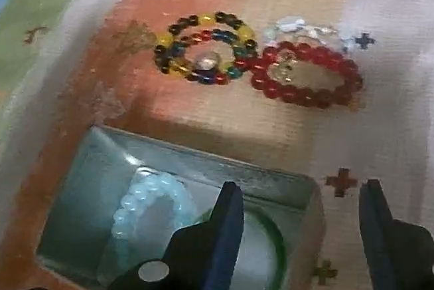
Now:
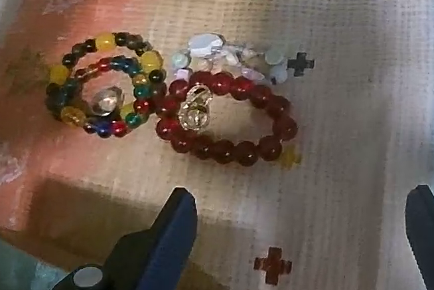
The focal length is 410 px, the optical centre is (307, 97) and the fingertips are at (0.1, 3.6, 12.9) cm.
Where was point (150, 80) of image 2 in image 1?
[245, 46]
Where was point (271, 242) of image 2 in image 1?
[341, 164]
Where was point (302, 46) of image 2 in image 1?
[366, 29]
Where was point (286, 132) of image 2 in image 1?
[355, 84]
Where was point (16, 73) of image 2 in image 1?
[123, 37]
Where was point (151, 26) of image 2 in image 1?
[244, 9]
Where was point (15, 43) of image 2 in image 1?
[122, 16]
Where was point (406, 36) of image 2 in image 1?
out of view
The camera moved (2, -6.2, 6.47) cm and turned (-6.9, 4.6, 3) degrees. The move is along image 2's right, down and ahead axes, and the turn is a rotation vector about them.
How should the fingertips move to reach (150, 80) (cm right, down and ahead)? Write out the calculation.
In image 1: (245, 46)
Lens distortion: small
Without the rotation = (245, 46) rotated by (6.9, -4.6, -3) degrees = (205, -2)
Disparity in y = -2 − 80 = -82 px
Pixels from centre = -2 − 97 = -99 px
Depth = (focal length × move down − pixels from centre × move ahead) / disparity = (410 × (-6.2) − (-99) × 6.47) / (-82) = (-2542 − (-640.53)) / (-82) = -1901.47 / (-82) = 23.2 cm
Right of the camera ≈ -9.4 cm
Down from the camera ≈ -1.0 cm
Offset = (right, down, depth) − fingertips = (-9.4, -1.0, 23.2) − (0.1, 3.6, 12.9) = (-9.5, -4.6, 10.3) cm
Is that point where the fingertips would close? no
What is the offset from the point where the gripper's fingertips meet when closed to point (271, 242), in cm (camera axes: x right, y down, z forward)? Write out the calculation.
In image 1: (341, 164)
Lens distortion: small
Without the rotation = (341, 164) rotated by (6.9, -4.6, -3) degrees = (310, 113)
Disparity in y = 113 − 242 = -129 px
Pixels from centre = 113 − 97 = 16 px
Depth = (focal length × move down − pixels from centre × move ahead) / disparity = (410 × (-6.2) − 16 × 6.47) / (-129) = (-2542 − 103.52) / (-129) = -2645.52 / (-129) = 20.5 cm
Right of the camera ≈ -1.9 cm
Down from the camera ≈ 7.6 cm
Offset = (right, down, depth) − fingertips = (-1.9, 7.6, 20.5) − (0.1, 3.6, 12.9) = (-2.0, 4.0, 7.6) cm
Is that point where the fingertips would close? no
